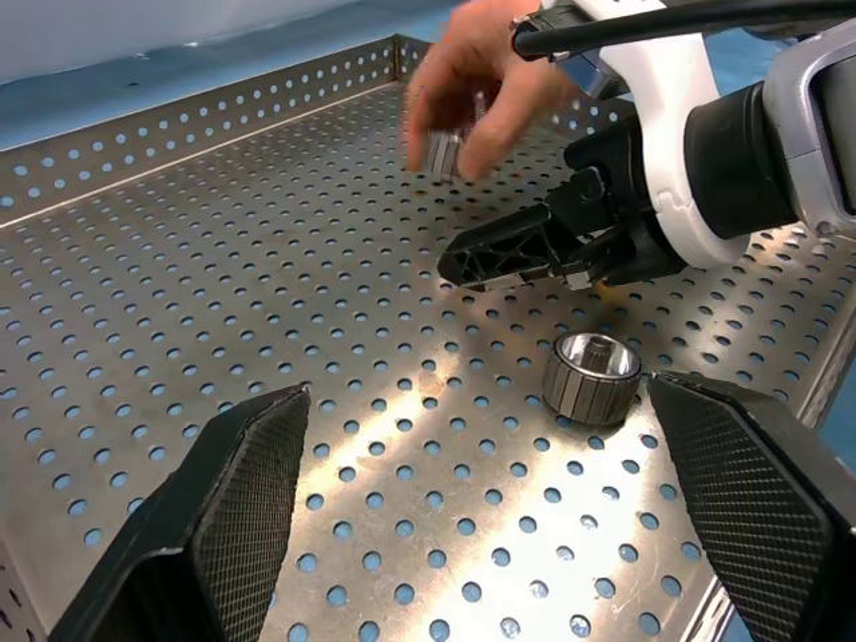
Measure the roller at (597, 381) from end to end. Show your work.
Real size ≈ 3.5 cm
Opposite edges: (548, 362), (634, 395)
Apparent size = √((634 − 548)² + (395 − 362)²) = 92 px
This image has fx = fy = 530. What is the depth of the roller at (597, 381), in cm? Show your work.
Depth = focal length × real size / apparent size = 530 × 3.5 / 92 = 20.2 cm
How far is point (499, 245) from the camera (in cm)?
23.7
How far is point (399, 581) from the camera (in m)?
0.168
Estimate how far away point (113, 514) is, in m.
0.181
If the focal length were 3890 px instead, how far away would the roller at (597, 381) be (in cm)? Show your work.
Depth = focal length × real size / apparent size = 3890 × 3.5 / 92 = 148.0 cm
